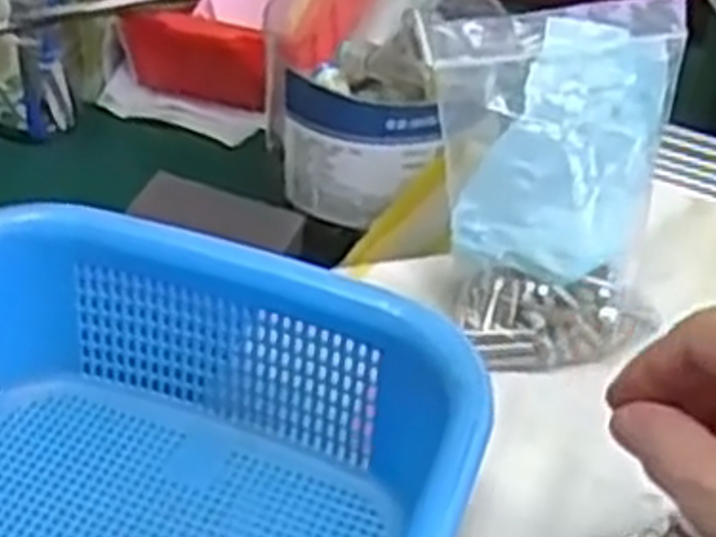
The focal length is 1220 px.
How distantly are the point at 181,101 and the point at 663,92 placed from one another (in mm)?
241

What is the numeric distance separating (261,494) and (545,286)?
0.440 feet

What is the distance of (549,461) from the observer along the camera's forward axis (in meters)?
0.433

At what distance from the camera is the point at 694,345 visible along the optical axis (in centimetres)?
32.2

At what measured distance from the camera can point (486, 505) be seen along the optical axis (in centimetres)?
41.9

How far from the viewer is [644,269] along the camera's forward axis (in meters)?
0.513

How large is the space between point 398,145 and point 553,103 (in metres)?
0.061

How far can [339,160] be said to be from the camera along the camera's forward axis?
1.550 ft

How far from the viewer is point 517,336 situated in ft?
1.505

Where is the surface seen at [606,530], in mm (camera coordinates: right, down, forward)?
(82, 87, 409)

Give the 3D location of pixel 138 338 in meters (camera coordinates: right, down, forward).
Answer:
(-0.080, 0.025, 0.438)

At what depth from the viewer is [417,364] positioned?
0.375 m

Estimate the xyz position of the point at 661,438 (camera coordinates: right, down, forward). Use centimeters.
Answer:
(7.8, 4.4, 32.0)

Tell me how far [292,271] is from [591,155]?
0.119 m

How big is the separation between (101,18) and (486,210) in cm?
23.3

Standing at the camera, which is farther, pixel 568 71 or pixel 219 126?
pixel 219 126

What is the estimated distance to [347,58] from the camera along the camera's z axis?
516mm

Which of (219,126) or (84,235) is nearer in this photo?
(84,235)

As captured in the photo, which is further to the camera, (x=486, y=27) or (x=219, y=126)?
(x=219, y=126)

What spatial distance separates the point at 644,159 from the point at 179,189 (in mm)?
187

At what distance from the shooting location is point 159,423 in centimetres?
43.6
